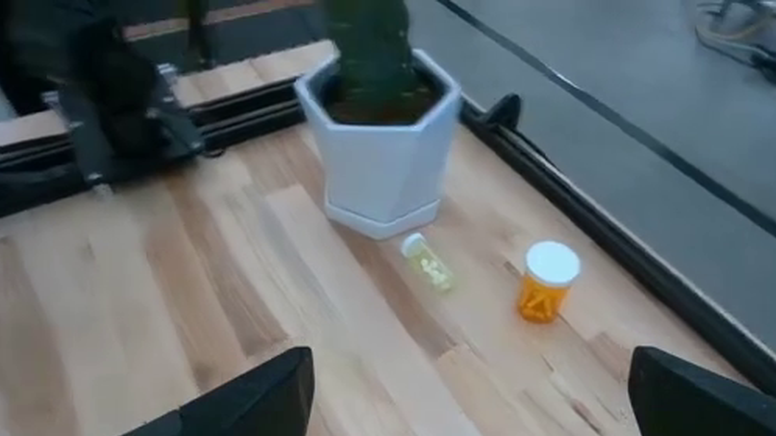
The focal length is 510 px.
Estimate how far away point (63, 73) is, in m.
0.46
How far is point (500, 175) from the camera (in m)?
0.60
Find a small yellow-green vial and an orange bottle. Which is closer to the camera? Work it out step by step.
Small yellow-green vial: at (427, 260), depth ≈ 50.5 cm
Orange bottle: at (549, 281), depth ≈ 41.5 cm
Depths: 41.5 < 50.5
Closer to the camera: orange bottle
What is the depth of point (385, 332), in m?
0.45
